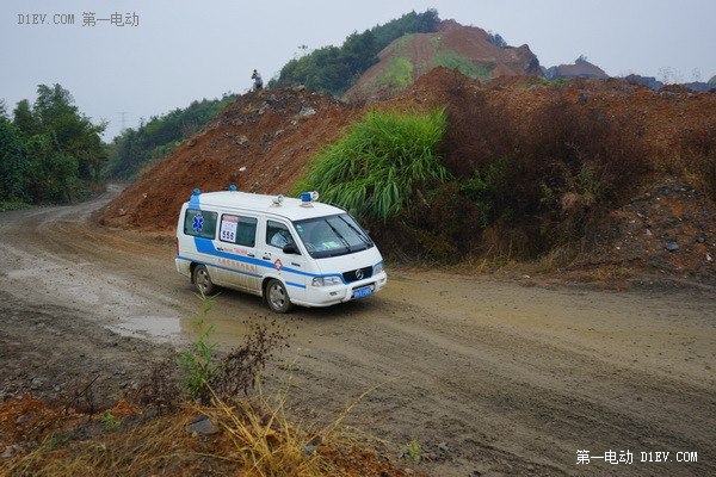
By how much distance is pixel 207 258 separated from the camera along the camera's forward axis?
1125 centimetres

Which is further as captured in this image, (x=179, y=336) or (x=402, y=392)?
(x=179, y=336)

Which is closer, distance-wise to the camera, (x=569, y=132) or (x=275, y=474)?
(x=275, y=474)

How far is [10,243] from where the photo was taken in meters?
17.3

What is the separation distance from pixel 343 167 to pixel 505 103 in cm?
569

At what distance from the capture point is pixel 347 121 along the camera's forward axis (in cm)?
2031

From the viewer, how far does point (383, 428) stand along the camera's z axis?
231 inches

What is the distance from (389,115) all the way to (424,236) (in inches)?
153

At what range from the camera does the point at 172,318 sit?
9.95 metres

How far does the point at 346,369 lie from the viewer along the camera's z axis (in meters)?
7.52

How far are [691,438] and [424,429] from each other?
2.53 m

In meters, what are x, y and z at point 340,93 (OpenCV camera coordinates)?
(-1.68, -14.08, 56.97)

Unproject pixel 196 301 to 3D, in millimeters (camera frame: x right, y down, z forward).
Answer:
(-3069, 1189, 11133)

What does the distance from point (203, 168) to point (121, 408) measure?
19580 millimetres

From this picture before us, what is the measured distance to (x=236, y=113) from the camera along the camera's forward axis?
29.2m

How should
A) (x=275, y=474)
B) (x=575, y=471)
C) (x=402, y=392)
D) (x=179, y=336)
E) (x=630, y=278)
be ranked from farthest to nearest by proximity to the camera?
(x=630, y=278) → (x=179, y=336) → (x=402, y=392) → (x=575, y=471) → (x=275, y=474)

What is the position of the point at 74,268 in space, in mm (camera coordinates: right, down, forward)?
(-6761, 726, 13992)

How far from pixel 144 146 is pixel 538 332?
207 feet

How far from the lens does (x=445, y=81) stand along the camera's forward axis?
814 inches

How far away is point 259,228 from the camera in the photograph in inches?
408

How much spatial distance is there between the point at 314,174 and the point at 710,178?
9.18 metres

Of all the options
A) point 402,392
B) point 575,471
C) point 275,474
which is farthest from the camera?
point 402,392

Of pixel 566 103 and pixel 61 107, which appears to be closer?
pixel 566 103
